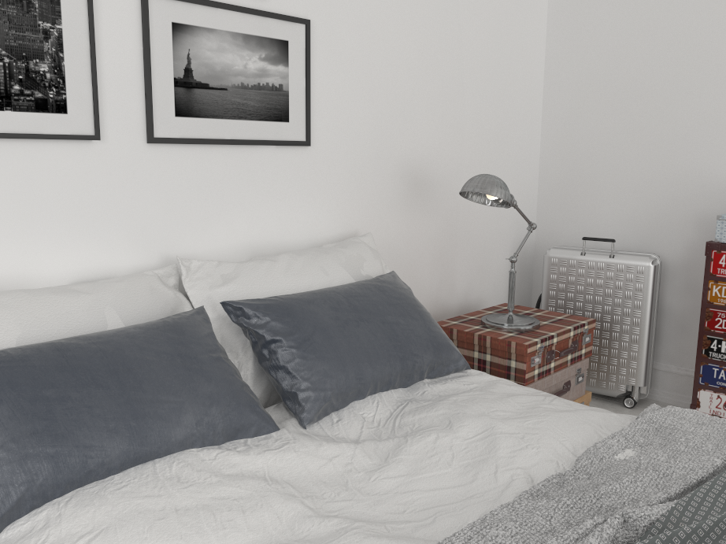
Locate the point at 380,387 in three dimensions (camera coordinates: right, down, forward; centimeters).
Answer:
(6, 38, 227)

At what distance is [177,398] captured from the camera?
69.2 inches

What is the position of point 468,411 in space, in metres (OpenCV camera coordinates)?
(0.32, 0.42, 2.09)

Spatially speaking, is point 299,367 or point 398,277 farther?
point 398,277

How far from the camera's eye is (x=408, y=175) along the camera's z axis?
3.31 metres

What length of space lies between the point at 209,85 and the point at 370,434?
132cm

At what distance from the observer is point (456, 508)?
165 cm

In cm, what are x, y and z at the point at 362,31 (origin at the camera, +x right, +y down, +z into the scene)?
(0, -102, 297)

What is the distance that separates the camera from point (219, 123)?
250 cm

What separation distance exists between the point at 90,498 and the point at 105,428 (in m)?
0.16

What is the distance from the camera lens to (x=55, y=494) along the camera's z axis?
1.51 metres

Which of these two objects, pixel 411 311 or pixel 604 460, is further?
pixel 411 311

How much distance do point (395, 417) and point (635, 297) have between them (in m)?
2.01

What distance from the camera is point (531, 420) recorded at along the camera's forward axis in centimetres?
203

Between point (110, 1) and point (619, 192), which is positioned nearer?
point (110, 1)

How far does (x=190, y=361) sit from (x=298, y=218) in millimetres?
1096

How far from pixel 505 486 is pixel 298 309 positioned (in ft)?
2.85

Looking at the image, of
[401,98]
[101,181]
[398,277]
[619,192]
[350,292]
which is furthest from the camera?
[619,192]

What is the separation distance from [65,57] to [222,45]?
57 centimetres

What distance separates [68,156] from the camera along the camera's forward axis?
2.13 meters

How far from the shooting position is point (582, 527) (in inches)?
56.3

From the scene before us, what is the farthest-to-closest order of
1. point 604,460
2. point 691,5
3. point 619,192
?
point 619,192
point 691,5
point 604,460

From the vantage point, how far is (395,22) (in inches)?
123
